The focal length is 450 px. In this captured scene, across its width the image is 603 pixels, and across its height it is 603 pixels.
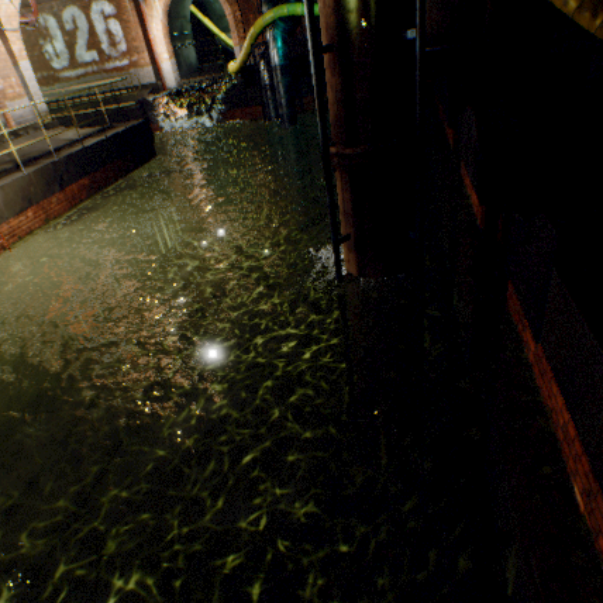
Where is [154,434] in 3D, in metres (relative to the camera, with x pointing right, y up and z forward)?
(-3.40, -3.08, 9.99)

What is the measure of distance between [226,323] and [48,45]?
1816 centimetres

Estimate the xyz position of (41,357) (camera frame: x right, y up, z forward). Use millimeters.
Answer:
(-6380, -1396, 10749)

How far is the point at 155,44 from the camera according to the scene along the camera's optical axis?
21497mm

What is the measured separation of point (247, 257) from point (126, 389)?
797cm

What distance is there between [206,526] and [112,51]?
22.4 meters

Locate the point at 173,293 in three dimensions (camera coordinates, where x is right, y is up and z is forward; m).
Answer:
(-4.32, 0.20, 15.09)

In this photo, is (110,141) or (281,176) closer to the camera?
(110,141)

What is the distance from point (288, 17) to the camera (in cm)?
1739

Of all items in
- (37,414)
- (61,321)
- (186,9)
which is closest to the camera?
(37,414)

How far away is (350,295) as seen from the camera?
267 inches

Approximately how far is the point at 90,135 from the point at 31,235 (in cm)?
524

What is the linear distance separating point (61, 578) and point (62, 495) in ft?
5.77

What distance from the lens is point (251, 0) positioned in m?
20.2

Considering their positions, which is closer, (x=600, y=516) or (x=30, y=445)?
(x=600, y=516)

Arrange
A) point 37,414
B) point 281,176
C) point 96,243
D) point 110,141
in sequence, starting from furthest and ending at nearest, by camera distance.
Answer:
point 281,176 → point 110,141 → point 96,243 → point 37,414

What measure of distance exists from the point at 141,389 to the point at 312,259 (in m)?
8.25

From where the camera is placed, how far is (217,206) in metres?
22.1

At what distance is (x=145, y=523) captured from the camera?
8.01 m

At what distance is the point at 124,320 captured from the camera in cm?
1346

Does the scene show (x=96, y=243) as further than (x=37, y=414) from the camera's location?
Yes

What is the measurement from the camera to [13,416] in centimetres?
971

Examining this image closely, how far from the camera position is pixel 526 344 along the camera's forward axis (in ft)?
14.7
